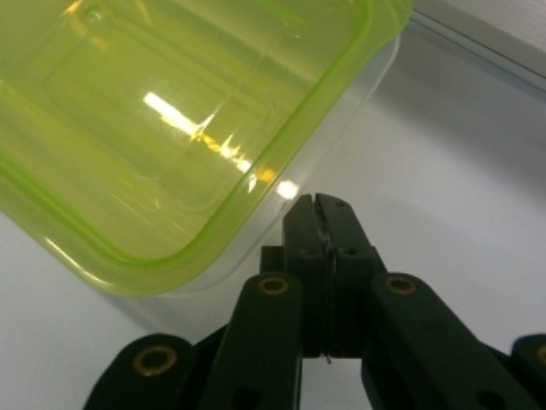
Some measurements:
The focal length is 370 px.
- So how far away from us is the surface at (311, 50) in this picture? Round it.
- 16 centimetres.
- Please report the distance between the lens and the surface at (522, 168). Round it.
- 14 centimetres.
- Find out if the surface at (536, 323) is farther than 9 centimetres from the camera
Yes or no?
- Yes.
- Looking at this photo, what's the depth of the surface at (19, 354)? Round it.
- 13 centimetres.
